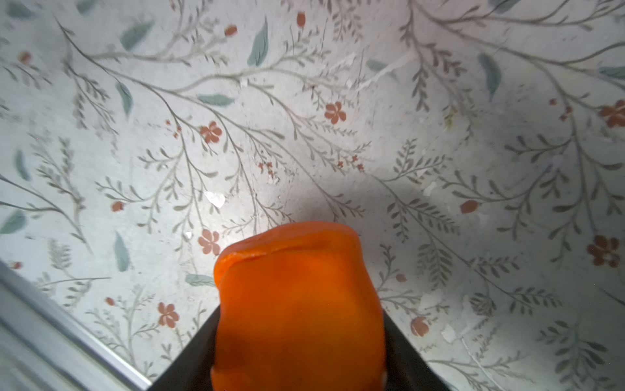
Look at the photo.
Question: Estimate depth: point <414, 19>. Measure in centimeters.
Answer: 13.8 cm

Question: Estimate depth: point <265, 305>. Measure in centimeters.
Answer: 7.4 cm

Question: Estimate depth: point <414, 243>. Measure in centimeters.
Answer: 14.4 cm

